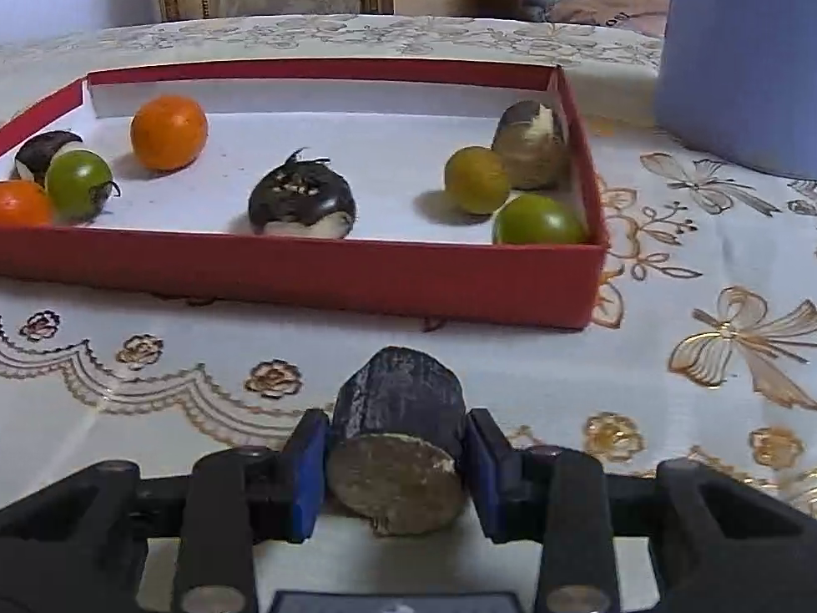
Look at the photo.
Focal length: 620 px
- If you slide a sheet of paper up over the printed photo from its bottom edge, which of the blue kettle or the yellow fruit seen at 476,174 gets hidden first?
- the yellow fruit
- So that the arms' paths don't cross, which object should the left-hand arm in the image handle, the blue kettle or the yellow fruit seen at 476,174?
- the yellow fruit
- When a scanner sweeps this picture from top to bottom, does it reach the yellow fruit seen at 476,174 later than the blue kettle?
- yes
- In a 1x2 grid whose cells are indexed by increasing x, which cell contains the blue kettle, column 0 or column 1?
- column 1
